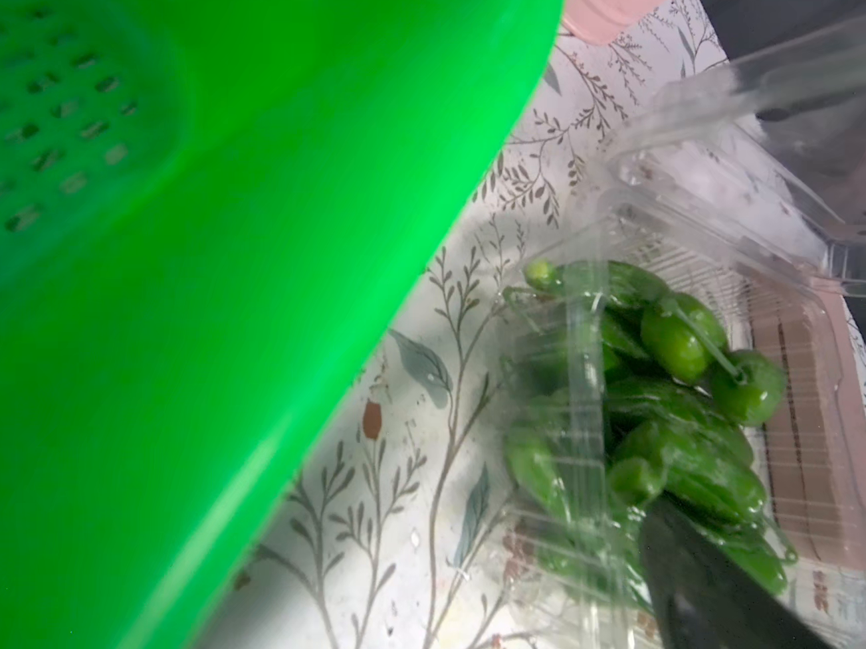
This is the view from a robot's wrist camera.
sideways and up-down TCP shift to the green basket at 151,107: 68mm left; 72mm up
the green basket at 151,107 axial distance ahead of gripper: 57mm
